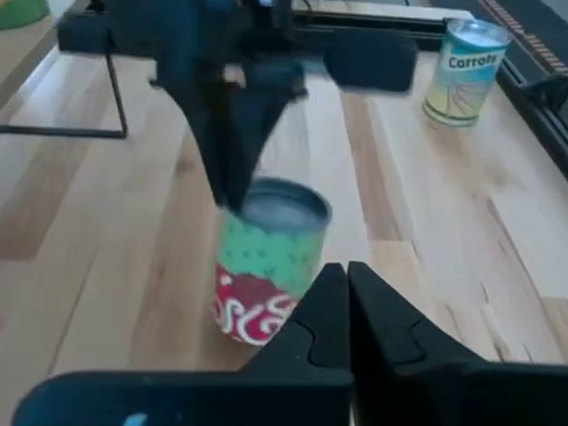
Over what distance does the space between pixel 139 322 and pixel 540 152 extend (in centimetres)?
45.1

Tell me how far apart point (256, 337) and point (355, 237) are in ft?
0.463

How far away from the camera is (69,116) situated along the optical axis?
471mm

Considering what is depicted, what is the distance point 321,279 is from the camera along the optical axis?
0.308 feet

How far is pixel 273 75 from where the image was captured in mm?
215

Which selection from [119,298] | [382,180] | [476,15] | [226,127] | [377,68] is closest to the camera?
[377,68]

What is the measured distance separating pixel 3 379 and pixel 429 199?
0.361m

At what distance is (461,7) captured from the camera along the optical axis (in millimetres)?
3358

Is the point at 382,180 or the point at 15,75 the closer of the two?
the point at 15,75

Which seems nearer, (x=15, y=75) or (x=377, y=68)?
(x=377, y=68)

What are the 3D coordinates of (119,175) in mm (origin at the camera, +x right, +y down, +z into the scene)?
(-153, -35, 412)

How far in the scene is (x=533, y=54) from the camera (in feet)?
9.325

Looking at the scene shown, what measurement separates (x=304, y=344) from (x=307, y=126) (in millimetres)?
442

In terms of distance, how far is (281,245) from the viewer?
0.793ft

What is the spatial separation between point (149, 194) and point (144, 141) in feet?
0.267

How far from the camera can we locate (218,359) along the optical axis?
0.288m

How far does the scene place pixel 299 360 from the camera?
60 mm

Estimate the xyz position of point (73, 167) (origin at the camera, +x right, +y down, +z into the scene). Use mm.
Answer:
(-197, -43, 416)

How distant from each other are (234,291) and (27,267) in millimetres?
177

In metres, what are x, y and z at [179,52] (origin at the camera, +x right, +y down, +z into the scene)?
(-0.048, -0.073, 0.202)

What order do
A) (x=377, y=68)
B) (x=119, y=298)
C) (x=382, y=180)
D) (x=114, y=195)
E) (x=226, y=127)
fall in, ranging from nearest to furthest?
(x=377, y=68) < (x=226, y=127) < (x=119, y=298) < (x=114, y=195) < (x=382, y=180)

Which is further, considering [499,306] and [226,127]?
[499,306]

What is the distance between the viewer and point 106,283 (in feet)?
1.071
